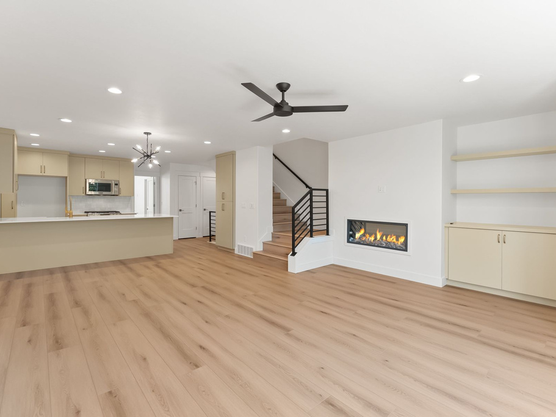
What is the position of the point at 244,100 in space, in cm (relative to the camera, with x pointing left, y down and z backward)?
(40, -127, -334)

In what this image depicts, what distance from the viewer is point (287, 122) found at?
431cm

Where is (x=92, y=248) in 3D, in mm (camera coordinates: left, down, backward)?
(3635, 774, -5499)

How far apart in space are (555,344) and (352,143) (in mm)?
3775

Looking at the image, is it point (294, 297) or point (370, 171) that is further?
point (370, 171)

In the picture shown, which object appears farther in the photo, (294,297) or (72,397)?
(294,297)

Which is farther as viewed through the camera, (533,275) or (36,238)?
(36,238)

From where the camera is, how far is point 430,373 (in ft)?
6.92

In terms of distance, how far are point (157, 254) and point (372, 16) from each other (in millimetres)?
5993

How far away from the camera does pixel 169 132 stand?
489cm

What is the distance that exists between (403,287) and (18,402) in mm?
4208

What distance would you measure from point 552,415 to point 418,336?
102 centimetres

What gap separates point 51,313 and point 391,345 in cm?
354

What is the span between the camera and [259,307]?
337 centimetres

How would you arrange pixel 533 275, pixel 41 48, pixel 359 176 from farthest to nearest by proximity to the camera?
1. pixel 359 176
2. pixel 533 275
3. pixel 41 48

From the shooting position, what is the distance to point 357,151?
5203 mm

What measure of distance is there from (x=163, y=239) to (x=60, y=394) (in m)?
4.79

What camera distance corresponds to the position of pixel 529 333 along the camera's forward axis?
9.11 feet

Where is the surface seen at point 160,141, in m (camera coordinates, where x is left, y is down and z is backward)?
(2.37, -1.35, -5.71)

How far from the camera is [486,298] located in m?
3.78

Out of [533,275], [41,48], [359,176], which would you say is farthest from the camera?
[359,176]

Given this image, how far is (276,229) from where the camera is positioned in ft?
21.9

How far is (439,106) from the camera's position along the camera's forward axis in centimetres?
358
